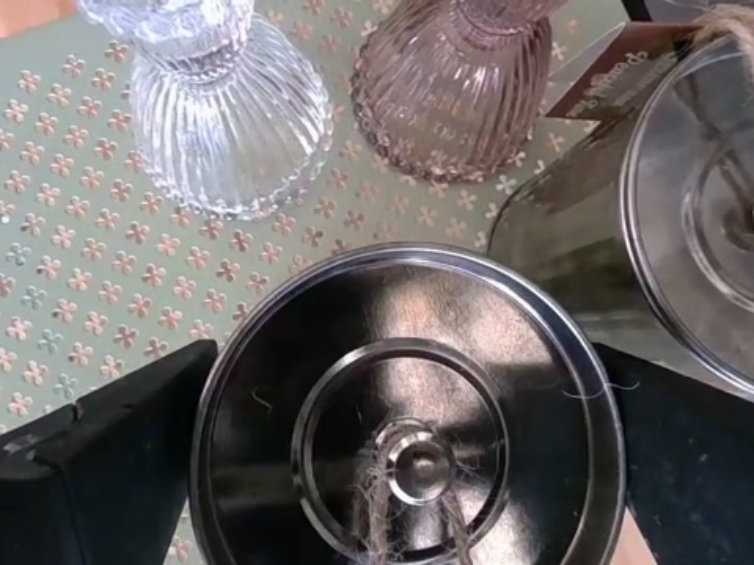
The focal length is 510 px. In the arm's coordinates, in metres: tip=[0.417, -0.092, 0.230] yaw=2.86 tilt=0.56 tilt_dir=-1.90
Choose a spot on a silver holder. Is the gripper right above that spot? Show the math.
Silver holder: pixel (409, 410)
Where the gripper would land: (401, 376)
Offset right in the picture ≈ -0.001 m
Offset up in the picture ≈ -0.007 m
Picture right, in the arm's axes = (cos(yaw), sin(yaw)) = (cos(2.86), sin(2.86)) = (-0.961, 0.278)
Picture up, in the arm's axes = (-sin(yaw), cos(yaw)) = (-0.278, -0.961)
Move = offset right * picture right + offset up * picture up = -0.001 * (-0.961, 0.278) + (-0.007) * (-0.278, -0.961) = (0.003, 0.006) m
New position = tip + move = (0.417, -0.092) + (0.003, 0.006) = (0.420, -0.086) m
Length of the move = sqrt(0.003^2 + 0.006^2) = 0.007 m
Lined up (within 0.02 m)? 0.007 < 0.02, so yes
